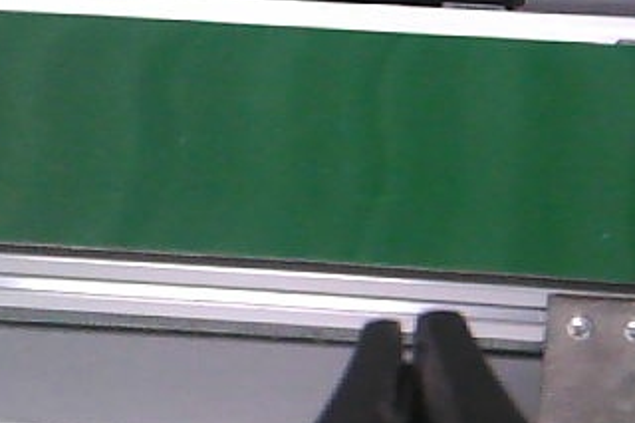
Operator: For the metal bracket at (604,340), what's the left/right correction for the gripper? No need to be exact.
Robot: right: 2 in
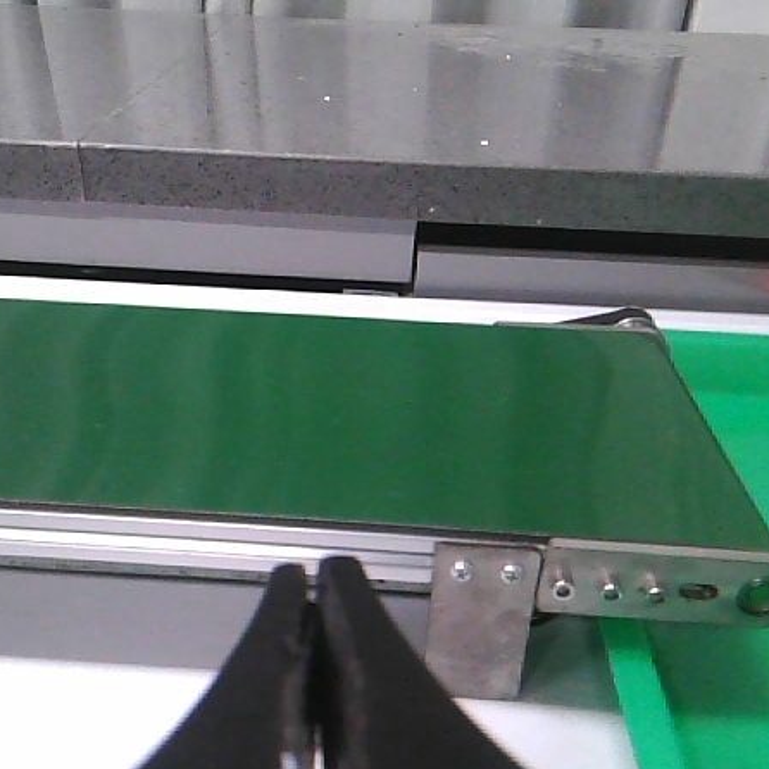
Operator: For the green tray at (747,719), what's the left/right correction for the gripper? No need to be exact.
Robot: right: 6 in
